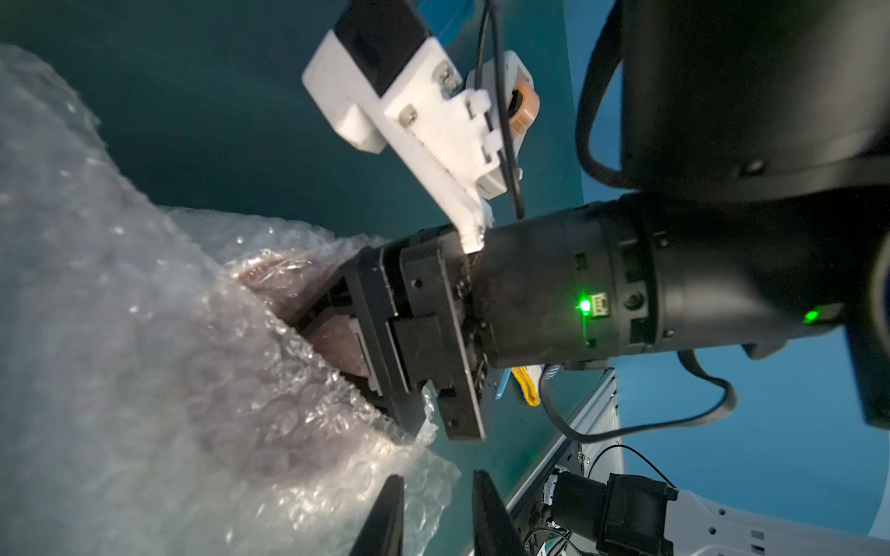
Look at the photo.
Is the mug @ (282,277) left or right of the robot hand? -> left
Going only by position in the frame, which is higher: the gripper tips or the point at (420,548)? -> the gripper tips
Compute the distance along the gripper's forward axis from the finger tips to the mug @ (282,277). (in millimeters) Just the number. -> 51
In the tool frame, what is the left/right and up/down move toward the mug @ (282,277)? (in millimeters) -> left 64; up 35
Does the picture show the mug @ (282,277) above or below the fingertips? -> above
